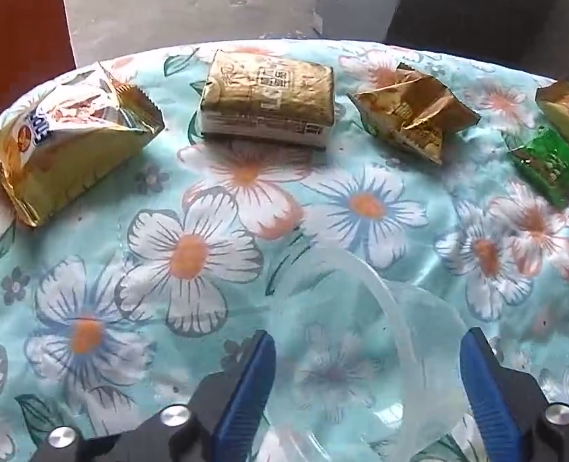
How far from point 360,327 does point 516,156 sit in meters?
0.179

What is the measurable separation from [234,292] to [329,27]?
3.605ft

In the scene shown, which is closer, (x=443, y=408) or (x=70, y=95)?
(x=443, y=408)

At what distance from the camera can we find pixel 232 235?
19.2 cm

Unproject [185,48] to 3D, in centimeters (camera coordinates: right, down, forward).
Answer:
(-7.8, -13.2, 27.3)

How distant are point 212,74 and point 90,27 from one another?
1.202 m

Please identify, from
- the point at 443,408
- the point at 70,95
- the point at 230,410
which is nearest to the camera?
the point at 230,410

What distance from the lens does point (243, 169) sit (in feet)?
0.709

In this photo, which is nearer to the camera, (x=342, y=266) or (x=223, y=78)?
(x=342, y=266)

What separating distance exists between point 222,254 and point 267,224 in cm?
2.6

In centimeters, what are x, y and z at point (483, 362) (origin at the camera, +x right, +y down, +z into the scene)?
(4.9, 3.3, 8.9)

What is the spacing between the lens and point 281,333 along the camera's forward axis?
174mm

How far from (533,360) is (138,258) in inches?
8.20

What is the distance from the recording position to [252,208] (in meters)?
0.201

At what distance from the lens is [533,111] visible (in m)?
0.290

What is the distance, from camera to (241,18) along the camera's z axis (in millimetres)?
1168

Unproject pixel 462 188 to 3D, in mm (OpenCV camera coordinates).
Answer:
(107, -27, 229)

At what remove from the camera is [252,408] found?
91 mm

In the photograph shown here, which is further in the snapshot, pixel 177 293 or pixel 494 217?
pixel 494 217

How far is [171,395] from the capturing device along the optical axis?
0.157 meters

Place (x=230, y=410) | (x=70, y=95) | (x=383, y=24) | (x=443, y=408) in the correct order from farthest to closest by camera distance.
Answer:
(x=383, y=24) → (x=70, y=95) → (x=443, y=408) → (x=230, y=410)

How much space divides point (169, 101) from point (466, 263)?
0.199 metres

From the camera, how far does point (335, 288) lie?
0.183 m
